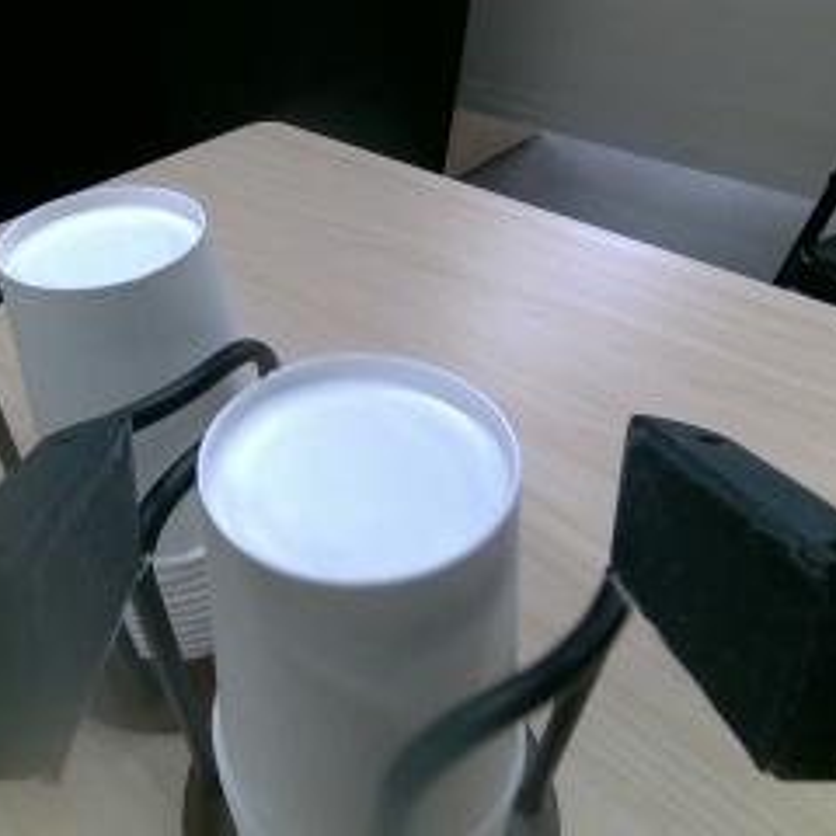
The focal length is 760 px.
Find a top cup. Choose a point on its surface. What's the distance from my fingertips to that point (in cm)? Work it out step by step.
Where the fingertips would meet: pixel (372, 461), depth ≈ 11.2 cm
Top cup: pixel (360, 506), depth ≈ 12.9 cm
Ahead = object depth - fingertip depth = 12.9 - 11.2 = 1.7 cm
Right of the fingertips ≈ -0.1 cm
Down from the fingertips ≈ 0.9 cm
Total distance = √(ahead² + right² + down²) = √(1.7² + (-0.1)² + 0.9²) = 1.9 cm
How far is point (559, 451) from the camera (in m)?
0.34
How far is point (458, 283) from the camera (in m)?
0.45
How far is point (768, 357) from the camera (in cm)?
38.0
